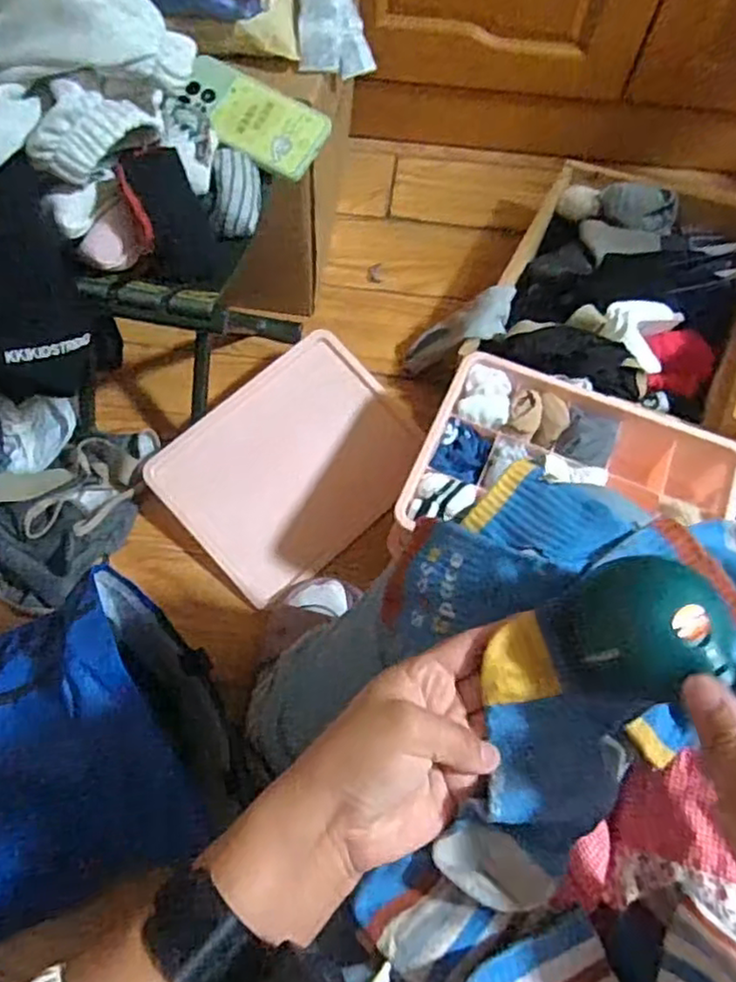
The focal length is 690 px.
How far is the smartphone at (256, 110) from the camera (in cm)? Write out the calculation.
Edge pixels: (185, 86), (318, 155)
Actual span across the view ≈ 15.1 cm
Apparent span = √((318 − 185)² + (155 − 86)²) = 150 px
Distance = focal length × actual span ÷ apparent span = 690 × 15.1 ÷ 150 = 69.5 cm
